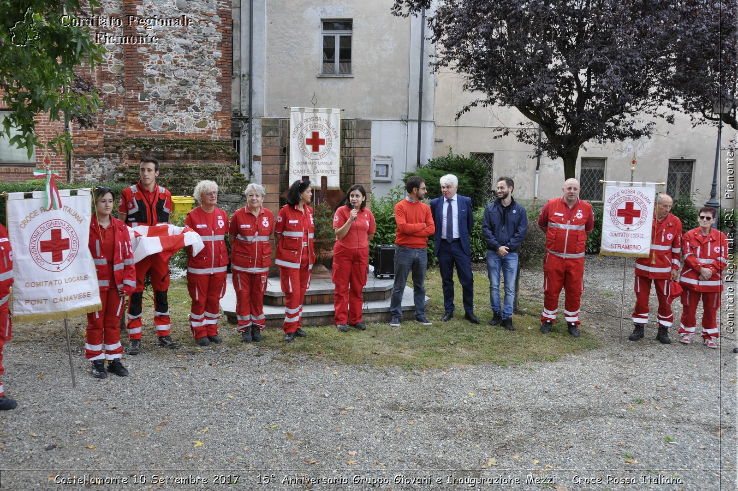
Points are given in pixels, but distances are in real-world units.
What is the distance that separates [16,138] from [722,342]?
8.61 meters

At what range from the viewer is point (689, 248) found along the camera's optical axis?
24.2ft

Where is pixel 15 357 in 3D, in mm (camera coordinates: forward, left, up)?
(6188, 3794, -1199)

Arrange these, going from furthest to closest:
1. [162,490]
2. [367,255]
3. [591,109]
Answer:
[591,109]
[367,255]
[162,490]

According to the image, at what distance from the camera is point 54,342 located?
6746mm

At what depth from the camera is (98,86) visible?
14.2m

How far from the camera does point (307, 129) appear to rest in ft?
27.9

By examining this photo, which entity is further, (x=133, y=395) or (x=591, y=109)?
(x=591, y=109)

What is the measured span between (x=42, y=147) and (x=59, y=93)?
2.22 feet

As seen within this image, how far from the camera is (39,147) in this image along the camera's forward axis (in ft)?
17.8

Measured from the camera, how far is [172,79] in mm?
14289

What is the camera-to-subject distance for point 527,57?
1223cm

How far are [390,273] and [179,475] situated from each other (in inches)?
225

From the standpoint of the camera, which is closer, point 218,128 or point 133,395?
point 133,395

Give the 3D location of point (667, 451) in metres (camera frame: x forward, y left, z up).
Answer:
(4.46, -2.32, -1.60)

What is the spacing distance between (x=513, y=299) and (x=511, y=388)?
2337mm

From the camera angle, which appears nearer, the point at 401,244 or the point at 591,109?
the point at 401,244

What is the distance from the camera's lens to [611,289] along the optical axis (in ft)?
37.6

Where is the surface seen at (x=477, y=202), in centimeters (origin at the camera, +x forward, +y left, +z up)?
(1595, -301, 119)

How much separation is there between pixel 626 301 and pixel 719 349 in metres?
3.28

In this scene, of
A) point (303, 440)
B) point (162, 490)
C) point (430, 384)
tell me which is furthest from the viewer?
point (430, 384)

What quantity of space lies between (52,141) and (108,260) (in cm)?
120

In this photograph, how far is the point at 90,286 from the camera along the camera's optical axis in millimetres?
5305
